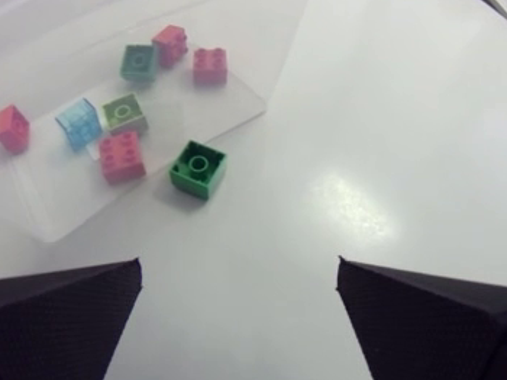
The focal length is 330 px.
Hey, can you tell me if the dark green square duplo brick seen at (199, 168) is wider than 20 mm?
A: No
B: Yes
B: Yes
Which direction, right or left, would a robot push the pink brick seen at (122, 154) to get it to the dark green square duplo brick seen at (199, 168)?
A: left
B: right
B: right
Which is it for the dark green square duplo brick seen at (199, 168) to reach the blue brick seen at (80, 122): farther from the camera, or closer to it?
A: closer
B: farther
A: closer
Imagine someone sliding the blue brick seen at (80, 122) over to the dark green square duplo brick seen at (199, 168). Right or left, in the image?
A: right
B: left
A: right
